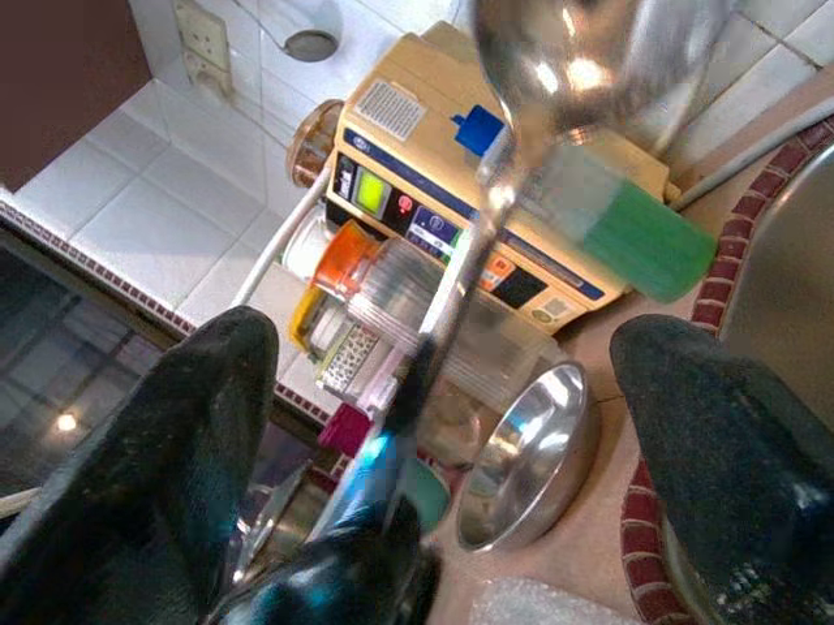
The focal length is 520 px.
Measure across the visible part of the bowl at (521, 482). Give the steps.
True span: about 14.0 cm
Endpoints: (479, 551), (586, 380)
Apparent span = sqrt((586 - 479)^2 + (551 - 380)^2) = 202 px
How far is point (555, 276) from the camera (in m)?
0.431
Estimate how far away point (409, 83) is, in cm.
42.5
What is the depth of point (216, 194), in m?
1.111
